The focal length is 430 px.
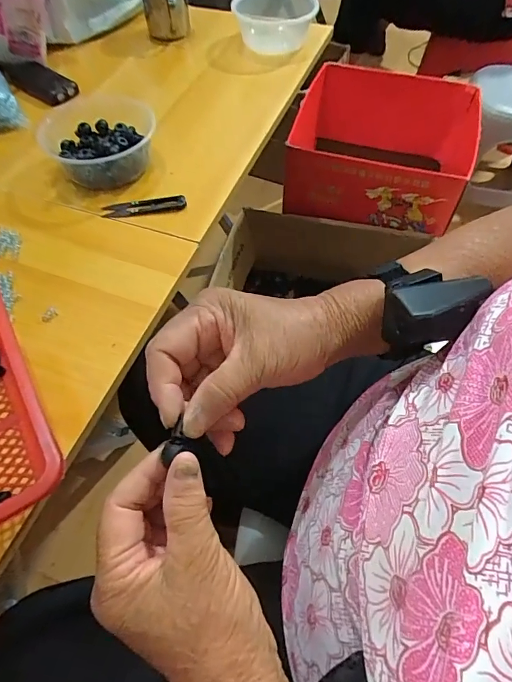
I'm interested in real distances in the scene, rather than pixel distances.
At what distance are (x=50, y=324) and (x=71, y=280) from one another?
0.192ft

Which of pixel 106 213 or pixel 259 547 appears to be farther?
pixel 106 213

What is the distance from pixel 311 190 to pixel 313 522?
0.746 m

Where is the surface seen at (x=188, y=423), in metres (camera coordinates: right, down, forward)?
(-0.037, 0.045, 0.234)

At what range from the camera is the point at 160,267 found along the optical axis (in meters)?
0.484

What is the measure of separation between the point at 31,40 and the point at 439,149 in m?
0.926

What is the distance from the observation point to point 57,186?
544mm

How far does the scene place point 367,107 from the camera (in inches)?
40.71

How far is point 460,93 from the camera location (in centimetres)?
98.2

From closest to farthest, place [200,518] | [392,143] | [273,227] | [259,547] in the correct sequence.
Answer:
[200,518], [259,547], [273,227], [392,143]

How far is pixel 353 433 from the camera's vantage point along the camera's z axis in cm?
30.8

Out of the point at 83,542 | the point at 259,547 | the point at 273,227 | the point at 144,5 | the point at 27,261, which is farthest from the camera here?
the point at 273,227

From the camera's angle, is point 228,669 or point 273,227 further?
point 273,227

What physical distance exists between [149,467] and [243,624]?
90 millimetres

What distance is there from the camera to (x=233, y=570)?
21.3 cm

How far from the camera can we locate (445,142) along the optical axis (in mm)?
1080

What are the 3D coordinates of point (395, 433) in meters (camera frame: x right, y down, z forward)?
(0.079, 0.053, 0.244)

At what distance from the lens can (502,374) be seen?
0.194 m

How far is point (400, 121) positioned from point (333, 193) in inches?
13.46

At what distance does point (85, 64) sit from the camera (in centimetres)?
72.0

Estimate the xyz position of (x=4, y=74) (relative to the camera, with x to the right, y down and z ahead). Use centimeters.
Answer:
(-37.5, -39.7, 63.7)

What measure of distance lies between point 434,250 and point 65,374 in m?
0.338

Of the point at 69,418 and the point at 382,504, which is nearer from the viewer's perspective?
the point at 382,504
